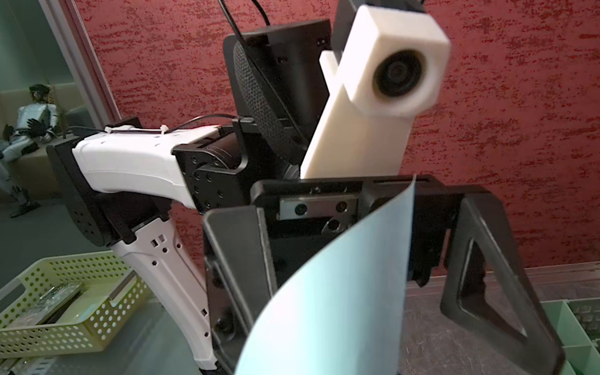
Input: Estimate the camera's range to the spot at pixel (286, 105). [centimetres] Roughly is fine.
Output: 22 cm.
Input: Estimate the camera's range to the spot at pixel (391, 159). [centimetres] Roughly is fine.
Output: 18 cm.
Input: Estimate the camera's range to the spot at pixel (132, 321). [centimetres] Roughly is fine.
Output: 83 cm.
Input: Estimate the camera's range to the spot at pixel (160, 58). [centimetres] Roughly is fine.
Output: 68 cm.
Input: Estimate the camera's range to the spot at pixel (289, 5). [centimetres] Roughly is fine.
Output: 60 cm.
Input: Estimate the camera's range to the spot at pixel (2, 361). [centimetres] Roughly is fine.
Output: 82 cm.
